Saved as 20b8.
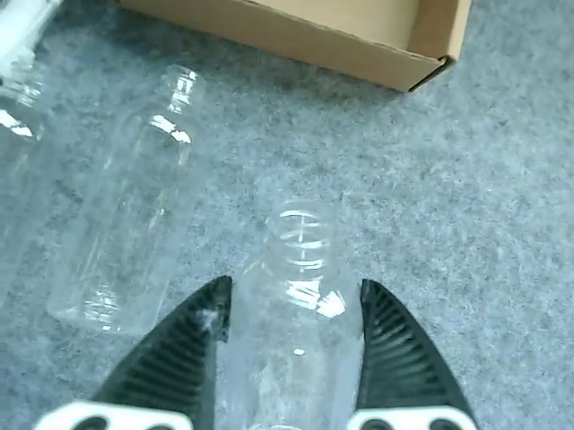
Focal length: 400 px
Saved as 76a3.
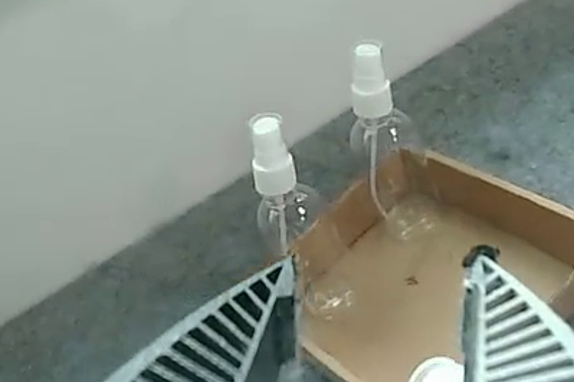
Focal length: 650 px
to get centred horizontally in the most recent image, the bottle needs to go left.
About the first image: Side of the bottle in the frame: left.
